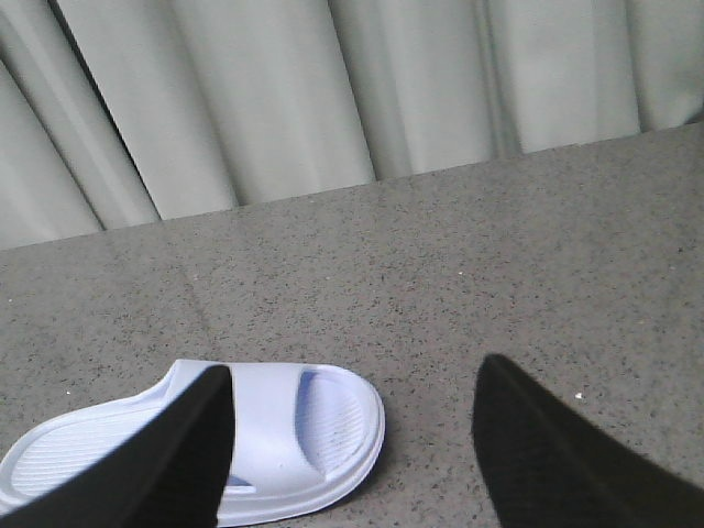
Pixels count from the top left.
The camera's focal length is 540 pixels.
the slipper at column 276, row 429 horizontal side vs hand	left
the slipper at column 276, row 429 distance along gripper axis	14.6 centimetres
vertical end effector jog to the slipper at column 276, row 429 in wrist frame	down: 12.4 centimetres
